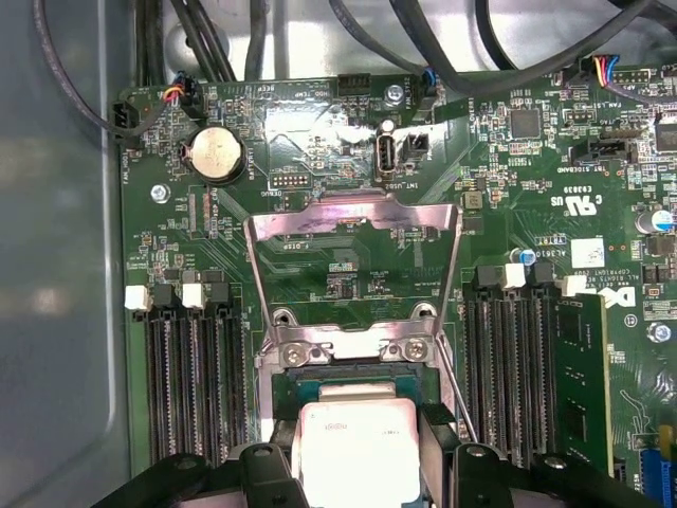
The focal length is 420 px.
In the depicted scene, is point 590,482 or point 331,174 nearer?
point 590,482

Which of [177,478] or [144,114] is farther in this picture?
[144,114]

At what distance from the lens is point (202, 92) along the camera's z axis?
169 millimetres

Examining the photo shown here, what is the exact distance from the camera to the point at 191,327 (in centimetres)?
16.3

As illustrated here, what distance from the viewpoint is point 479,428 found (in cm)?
16.5

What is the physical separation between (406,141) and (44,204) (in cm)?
12.6

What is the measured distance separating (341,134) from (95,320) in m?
0.117

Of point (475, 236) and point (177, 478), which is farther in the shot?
point (475, 236)

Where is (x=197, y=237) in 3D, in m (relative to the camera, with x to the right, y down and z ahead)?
(-0.057, -0.009, 0.168)

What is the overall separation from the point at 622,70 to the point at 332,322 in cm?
15.7

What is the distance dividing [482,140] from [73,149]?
15.3 centimetres

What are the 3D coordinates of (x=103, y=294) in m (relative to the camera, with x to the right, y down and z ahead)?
(-0.090, 0.014, 0.159)

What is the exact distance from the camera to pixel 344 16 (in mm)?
117

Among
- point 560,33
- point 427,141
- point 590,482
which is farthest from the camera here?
point 560,33

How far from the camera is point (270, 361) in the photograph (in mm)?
165

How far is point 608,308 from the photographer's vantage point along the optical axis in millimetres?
167

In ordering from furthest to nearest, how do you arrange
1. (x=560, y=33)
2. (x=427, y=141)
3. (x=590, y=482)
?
(x=560, y=33)
(x=427, y=141)
(x=590, y=482)

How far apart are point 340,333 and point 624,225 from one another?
4.85 inches

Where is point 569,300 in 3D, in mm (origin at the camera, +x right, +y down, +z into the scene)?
(84, 15, 151)

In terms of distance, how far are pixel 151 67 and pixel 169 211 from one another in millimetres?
70

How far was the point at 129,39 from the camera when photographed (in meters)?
0.183

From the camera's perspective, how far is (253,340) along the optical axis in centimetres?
16.7

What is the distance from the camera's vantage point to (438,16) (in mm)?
184
